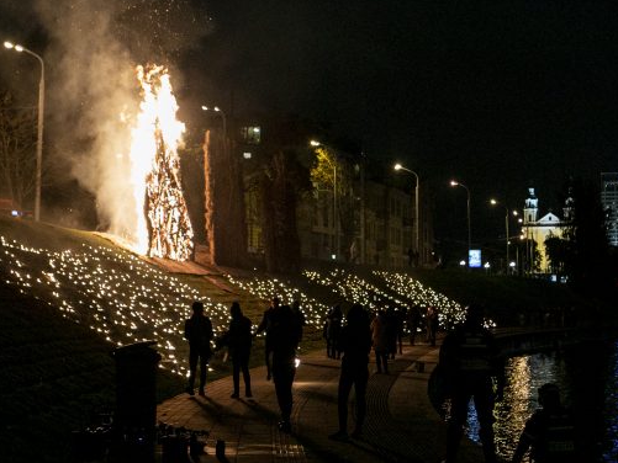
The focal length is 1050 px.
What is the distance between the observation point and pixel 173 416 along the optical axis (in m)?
16.7

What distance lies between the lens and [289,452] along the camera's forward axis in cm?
1347

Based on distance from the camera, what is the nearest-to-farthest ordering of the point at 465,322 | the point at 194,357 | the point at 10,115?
the point at 465,322 < the point at 194,357 < the point at 10,115

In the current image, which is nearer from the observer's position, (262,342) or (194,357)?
(194,357)

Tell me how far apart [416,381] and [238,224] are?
19.4 metres

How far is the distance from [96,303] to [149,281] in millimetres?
6127

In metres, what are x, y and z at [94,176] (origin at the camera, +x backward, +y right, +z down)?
(-51.86, -10.45, -2.68)

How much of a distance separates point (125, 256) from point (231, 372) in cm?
1086

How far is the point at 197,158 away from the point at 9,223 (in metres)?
26.6

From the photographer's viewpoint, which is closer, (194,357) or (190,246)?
(194,357)

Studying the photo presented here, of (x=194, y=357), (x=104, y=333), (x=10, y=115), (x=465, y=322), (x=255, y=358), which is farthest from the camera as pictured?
(x=10, y=115)

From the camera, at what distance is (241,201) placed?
43.1m

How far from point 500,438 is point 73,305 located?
11.4 m

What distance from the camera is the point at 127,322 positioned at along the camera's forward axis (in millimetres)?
26632

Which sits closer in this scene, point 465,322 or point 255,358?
point 465,322

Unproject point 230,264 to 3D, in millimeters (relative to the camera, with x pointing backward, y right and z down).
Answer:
(-42016, -3122, 1292)

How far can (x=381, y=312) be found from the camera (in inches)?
1115

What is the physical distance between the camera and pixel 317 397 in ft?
66.9

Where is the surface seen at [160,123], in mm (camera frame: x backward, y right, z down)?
(-38046, -5313, -3881)

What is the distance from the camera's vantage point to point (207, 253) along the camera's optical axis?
43048 millimetres

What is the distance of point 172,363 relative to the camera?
24.2 metres

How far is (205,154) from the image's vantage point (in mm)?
40769

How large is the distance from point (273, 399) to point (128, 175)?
23124 millimetres
